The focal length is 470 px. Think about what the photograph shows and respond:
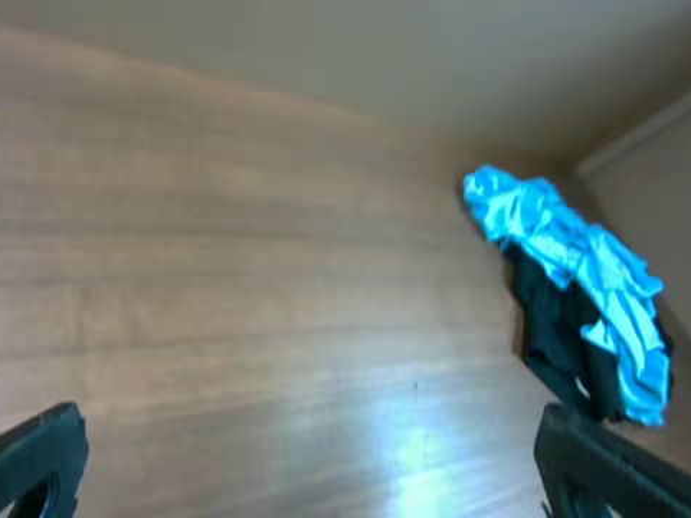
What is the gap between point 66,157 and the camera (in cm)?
37.8

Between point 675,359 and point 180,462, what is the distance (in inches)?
31.03

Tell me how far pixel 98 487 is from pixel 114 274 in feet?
0.493

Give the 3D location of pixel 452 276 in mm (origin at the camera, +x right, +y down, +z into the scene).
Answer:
(128, 22, 573)

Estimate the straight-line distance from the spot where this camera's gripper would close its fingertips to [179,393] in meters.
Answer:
0.262

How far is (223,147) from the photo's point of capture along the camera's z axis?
485 mm

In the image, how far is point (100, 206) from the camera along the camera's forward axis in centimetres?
37.0

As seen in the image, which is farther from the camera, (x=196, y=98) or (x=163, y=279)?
(x=196, y=98)

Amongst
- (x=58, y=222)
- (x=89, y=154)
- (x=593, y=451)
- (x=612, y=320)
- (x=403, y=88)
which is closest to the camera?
(x=593, y=451)

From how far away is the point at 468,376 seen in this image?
1.621 ft

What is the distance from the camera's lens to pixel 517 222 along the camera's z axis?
664mm

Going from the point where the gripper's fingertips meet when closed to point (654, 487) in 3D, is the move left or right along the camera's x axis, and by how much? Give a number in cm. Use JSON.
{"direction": "right", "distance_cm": 5.0}

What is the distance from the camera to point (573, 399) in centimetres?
55.9

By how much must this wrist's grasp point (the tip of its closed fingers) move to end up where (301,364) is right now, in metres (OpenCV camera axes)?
(-0.030, 0.055, 0.298)

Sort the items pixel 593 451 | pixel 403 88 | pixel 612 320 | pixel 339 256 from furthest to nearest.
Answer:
pixel 403 88 → pixel 612 320 → pixel 339 256 → pixel 593 451

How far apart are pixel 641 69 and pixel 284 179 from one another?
657 mm

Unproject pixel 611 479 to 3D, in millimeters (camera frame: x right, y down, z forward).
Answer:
(41, 34, 75)

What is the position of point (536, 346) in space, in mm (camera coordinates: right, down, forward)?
(221, 101, 557)

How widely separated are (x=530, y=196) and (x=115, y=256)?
57.1 centimetres

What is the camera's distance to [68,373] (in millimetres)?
293

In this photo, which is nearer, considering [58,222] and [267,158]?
[58,222]

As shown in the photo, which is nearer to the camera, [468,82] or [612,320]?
[612,320]

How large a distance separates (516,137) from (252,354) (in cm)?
68.2

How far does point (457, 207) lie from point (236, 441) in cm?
46.0

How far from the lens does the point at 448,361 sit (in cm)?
48.9

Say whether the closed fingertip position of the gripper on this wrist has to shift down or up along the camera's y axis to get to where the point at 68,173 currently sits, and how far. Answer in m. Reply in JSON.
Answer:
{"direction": "up", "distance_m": 0.105}

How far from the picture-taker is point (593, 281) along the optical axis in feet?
2.060
